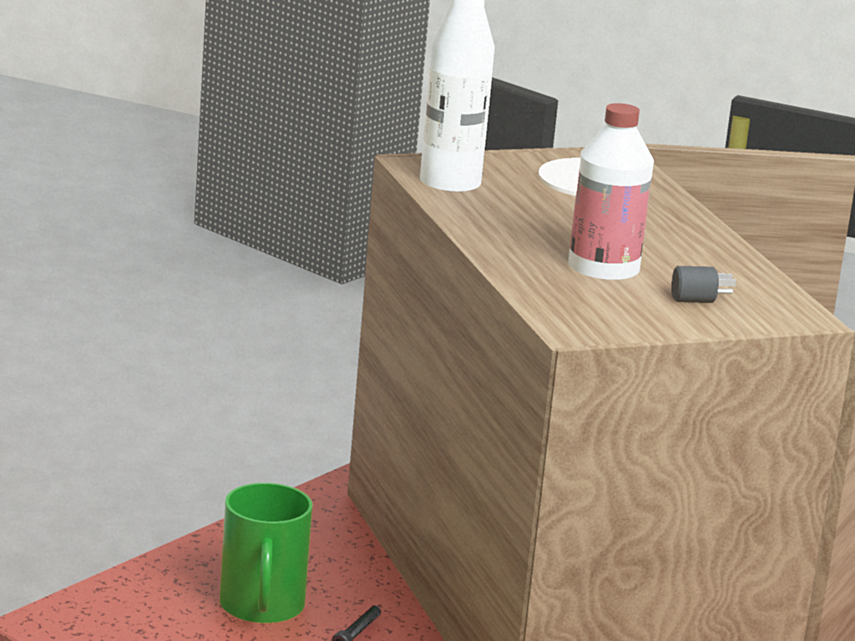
**Range to the bottle at (612, 199)?
A) 2 ft
B) 5 ft
C) 3 ft
D) 7 ft**
D

**Report the depth value at the plug at (699, 284).
A) 13 ft
B) 4 ft
C) 2 ft
D) 7 ft**
D

**Work out how far the surface at (633, 601) is from the camera's viewpoint.
A) 7 ft
B) 4 ft**
A

**camera to the bolt at (357, 625) distance pls
A) 15 ft
B) 8 ft**
B

**What's farther from the viewpoint: the surface at (206, 603) or the surface at (758, 138)?
A) the surface at (758, 138)
B) the surface at (206, 603)**
A

**Please tell me the depth of the mug at (265, 552) as seen from the camera.
A) 8 ft
B) 57 ft
C) 15 ft
D) 29 ft**
A

